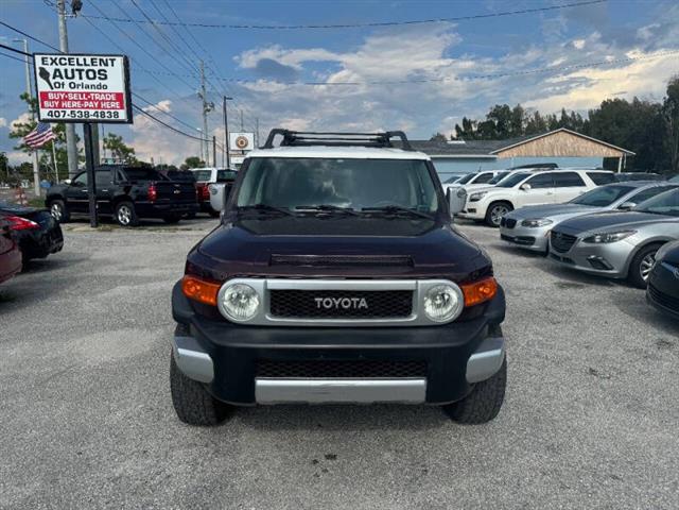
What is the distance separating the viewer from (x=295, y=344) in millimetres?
2545

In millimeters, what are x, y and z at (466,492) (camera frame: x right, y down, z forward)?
(666, 1245, 2600)

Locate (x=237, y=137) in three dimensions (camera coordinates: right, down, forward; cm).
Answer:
(-1347, -1542, 6512)

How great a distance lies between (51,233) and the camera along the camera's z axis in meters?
8.55

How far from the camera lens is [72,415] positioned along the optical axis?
3402mm

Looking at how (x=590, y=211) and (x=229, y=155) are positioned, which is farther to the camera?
(x=229, y=155)

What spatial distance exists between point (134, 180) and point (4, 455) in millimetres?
13412

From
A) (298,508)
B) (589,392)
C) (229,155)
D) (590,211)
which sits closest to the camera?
(298,508)

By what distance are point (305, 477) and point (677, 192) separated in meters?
7.72

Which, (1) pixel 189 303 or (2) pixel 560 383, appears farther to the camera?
(2) pixel 560 383

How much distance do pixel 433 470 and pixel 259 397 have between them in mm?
1074

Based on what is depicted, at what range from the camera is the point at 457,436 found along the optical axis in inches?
123

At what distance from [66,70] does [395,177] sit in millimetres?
14144

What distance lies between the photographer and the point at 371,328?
264cm

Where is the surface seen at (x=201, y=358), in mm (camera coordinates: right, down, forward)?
(-737, 551, 2637)

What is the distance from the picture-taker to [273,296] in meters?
2.60

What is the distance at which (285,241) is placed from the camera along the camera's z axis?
2.79 metres

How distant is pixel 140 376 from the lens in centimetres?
404

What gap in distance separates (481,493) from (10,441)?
283 cm

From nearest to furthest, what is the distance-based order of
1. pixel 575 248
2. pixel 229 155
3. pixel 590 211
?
1. pixel 575 248
2. pixel 590 211
3. pixel 229 155

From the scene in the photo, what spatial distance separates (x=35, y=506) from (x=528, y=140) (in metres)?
43.8

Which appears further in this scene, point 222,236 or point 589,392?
point 589,392

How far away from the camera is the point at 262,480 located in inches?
106
